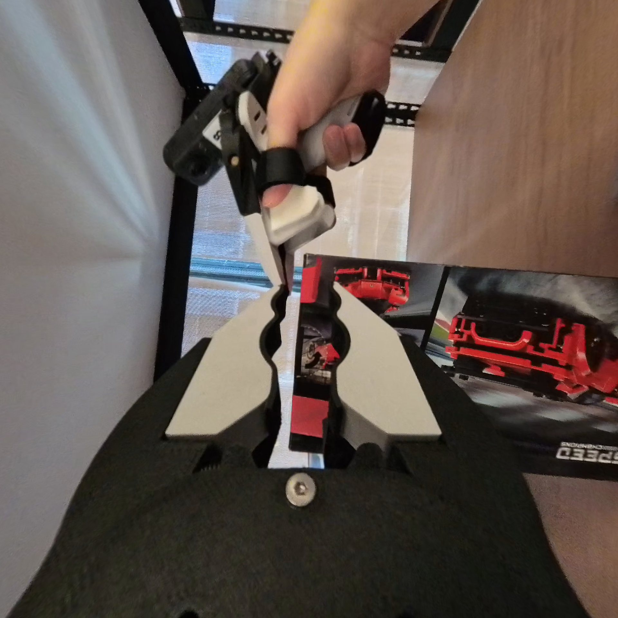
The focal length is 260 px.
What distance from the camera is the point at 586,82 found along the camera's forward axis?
0.26 meters

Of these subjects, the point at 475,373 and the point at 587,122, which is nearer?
the point at 475,373

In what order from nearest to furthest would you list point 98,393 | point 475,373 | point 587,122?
point 475,373
point 587,122
point 98,393

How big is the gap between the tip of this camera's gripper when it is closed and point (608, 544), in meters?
0.32

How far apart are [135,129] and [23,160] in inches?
9.80

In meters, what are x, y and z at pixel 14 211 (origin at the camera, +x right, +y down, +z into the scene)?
(-0.330, -0.109, 0.290)

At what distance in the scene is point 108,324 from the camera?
45.4cm

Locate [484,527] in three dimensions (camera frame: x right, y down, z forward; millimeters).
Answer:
(30, 38, 45)

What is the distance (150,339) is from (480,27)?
0.86m

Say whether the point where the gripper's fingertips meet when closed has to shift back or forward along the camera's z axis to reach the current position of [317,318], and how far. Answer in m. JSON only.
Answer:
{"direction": "forward", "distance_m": 0.031}

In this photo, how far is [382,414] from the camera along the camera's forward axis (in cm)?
6.8

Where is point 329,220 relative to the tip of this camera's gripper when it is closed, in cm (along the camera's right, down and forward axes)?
(1.7, -5.7, 5.7)

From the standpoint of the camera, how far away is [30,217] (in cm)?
30.9

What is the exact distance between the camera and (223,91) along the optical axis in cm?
21.1

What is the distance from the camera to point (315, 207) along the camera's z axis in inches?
7.19

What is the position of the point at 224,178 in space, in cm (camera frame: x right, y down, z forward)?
(-21.6, -33.2, 66.1)

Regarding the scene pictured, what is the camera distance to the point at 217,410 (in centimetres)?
6.9

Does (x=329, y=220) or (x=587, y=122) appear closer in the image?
(x=329, y=220)

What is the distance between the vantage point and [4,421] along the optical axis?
29.7 cm

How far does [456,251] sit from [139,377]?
26.76 inches

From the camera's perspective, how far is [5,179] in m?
0.28

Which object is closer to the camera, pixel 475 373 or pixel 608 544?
pixel 475 373

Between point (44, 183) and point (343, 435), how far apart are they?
46.2cm

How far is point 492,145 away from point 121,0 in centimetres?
63.8

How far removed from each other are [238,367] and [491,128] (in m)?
0.52

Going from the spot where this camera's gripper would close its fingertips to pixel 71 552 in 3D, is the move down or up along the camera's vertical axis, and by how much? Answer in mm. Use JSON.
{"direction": "down", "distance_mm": 57}

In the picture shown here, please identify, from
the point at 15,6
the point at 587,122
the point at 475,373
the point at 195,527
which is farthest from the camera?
the point at 15,6
